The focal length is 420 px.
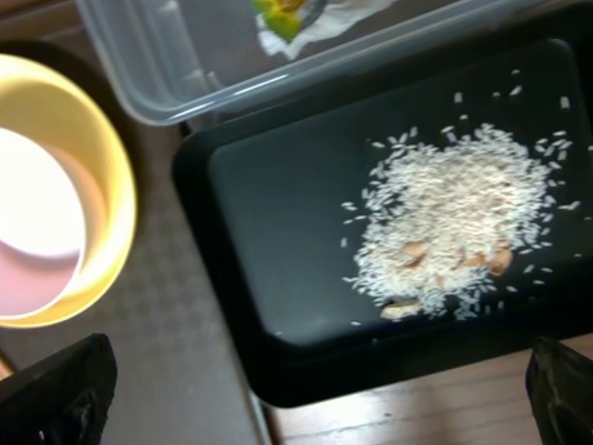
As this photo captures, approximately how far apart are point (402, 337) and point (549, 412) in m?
0.217

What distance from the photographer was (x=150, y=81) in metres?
0.201

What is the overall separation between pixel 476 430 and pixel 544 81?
0.251 m

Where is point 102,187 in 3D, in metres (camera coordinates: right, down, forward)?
(-0.134, -0.024, 0.295)

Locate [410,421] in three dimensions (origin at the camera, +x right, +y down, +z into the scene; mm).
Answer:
(87, 150, 311)

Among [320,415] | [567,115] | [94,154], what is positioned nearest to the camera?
[567,115]

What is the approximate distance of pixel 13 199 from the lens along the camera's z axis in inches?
12.07

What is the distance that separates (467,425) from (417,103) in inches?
9.34

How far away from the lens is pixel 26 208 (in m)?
0.307

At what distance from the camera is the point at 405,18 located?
10.09 inches

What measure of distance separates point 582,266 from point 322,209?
0.591 feet

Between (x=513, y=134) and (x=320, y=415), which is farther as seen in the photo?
(x=320, y=415)

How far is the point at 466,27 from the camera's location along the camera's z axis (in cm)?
24.1

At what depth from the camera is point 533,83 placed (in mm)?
257

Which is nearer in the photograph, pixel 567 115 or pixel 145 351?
pixel 567 115

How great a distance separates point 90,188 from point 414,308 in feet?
0.761

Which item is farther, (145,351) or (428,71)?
(145,351)

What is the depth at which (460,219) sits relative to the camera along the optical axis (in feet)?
0.877

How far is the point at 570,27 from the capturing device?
0.239 metres

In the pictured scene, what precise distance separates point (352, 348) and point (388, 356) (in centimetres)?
2.7

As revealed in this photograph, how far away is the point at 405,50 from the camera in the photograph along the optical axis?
25.2cm

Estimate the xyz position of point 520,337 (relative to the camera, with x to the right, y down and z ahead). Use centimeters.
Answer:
(14.6, 7.5, 26.4)

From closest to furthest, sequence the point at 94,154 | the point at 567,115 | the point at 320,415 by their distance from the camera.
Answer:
the point at 567,115, the point at 94,154, the point at 320,415
